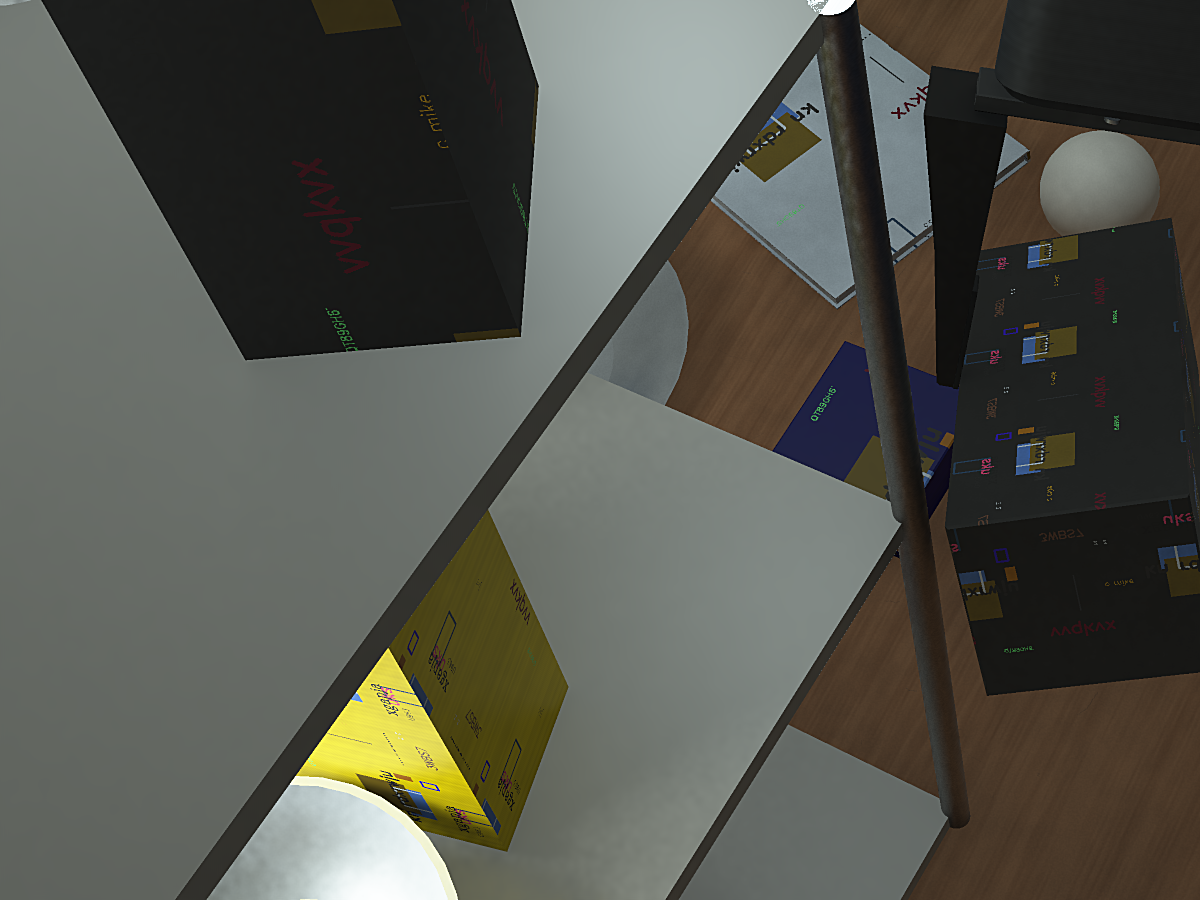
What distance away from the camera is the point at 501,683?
2.173ft

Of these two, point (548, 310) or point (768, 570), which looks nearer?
point (548, 310)

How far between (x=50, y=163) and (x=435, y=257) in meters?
0.137

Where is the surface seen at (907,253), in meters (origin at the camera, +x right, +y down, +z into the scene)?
(0.154, -0.098, 1.103)

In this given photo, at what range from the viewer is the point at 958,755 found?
2.887ft

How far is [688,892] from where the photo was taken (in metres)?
0.931

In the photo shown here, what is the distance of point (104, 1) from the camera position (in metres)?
0.412

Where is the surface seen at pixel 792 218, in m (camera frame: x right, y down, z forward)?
(0.098, -0.117, 1.119)

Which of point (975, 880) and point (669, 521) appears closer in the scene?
point (669, 521)

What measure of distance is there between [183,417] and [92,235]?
0.065 metres

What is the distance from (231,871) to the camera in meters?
0.694

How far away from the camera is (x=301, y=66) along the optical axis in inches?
16.72

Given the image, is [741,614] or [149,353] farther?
[741,614]

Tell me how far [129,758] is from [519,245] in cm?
14.3

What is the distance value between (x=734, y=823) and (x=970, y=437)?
10.81 inches

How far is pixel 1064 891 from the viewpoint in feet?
2.986

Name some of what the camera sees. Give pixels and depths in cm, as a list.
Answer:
- ball (1098,184): 103.9 cm

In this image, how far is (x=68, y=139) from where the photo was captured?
0.560 meters
